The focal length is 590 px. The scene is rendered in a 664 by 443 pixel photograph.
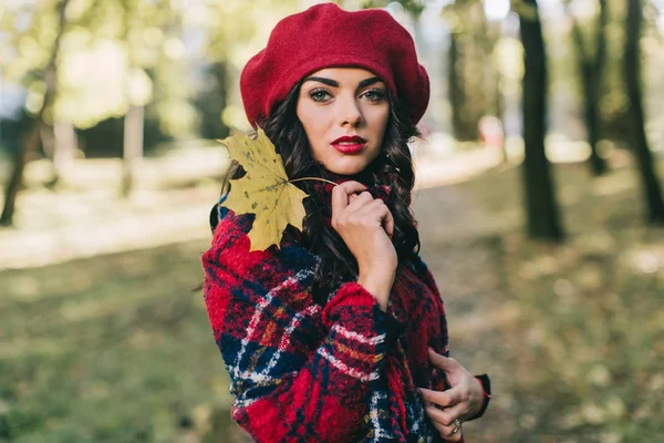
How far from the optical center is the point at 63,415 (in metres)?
4.77

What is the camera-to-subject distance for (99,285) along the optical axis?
29.0 ft

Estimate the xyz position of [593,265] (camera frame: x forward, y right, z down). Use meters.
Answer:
(7.80, 3.45, 0.58)

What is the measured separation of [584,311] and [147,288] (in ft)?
19.0

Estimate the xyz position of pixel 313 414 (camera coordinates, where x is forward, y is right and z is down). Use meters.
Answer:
(1.31, -0.04, 0.43)

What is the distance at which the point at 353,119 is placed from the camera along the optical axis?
4.96ft

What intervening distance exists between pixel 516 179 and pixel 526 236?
785 centimetres

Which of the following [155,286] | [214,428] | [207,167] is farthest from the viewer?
[207,167]

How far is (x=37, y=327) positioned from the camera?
6980mm

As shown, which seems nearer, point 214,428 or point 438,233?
point 214,428

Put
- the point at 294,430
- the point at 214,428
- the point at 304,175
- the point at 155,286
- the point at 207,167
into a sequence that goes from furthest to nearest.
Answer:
the point at 207,167
the point at 155,286
the point at 214,428
the point at 304,175
the point at 294,430

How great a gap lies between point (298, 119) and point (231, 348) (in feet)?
2.07

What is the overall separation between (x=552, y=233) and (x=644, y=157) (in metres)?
1.88

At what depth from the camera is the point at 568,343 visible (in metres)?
5.82

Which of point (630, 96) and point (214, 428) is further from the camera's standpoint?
point (630, 96)

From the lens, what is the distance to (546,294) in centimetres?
713

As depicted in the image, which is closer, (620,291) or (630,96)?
(620,291)

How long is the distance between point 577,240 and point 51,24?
10.5 metres

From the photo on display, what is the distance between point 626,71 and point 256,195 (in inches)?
359

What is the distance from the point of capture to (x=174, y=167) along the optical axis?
88.7 ft

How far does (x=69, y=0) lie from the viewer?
10.1m

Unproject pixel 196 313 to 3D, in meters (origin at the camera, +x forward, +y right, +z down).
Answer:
(7.40, -1.70, 1.16)

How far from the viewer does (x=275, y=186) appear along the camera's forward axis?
1454mm
